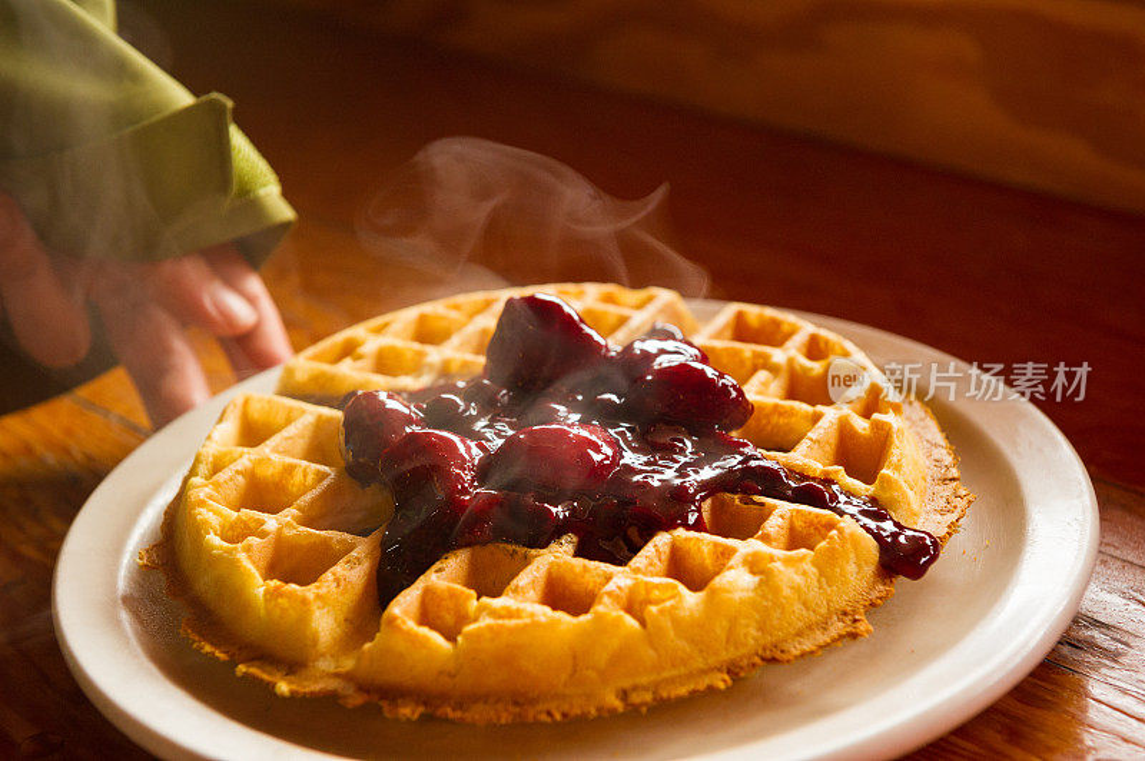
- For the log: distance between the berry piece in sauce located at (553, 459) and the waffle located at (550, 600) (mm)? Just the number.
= 29
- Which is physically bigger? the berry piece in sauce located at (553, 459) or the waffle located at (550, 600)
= waffle
